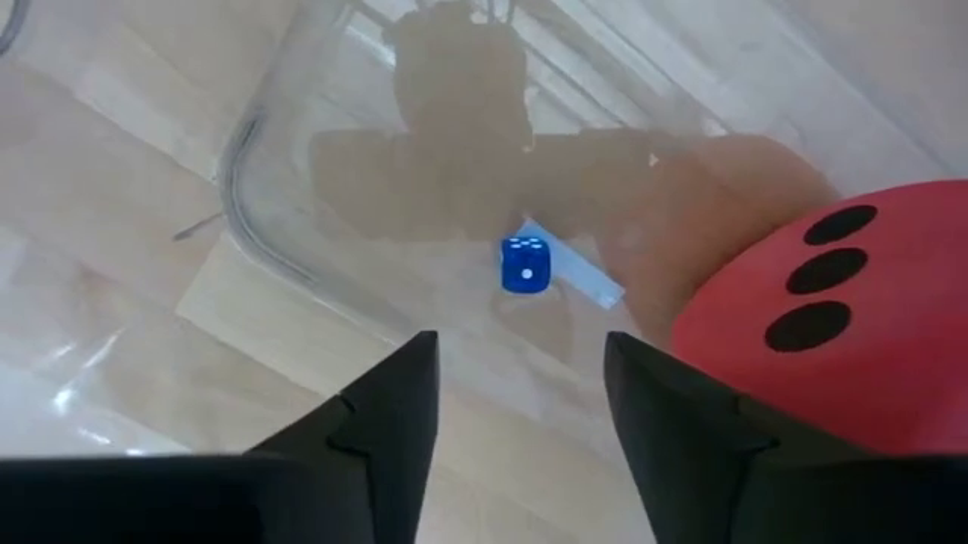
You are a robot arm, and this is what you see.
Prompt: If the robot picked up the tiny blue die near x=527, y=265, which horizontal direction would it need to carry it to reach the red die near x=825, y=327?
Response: right

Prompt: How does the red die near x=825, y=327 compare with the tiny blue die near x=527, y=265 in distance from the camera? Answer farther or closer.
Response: closer

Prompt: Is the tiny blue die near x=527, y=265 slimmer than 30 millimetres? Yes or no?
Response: yes

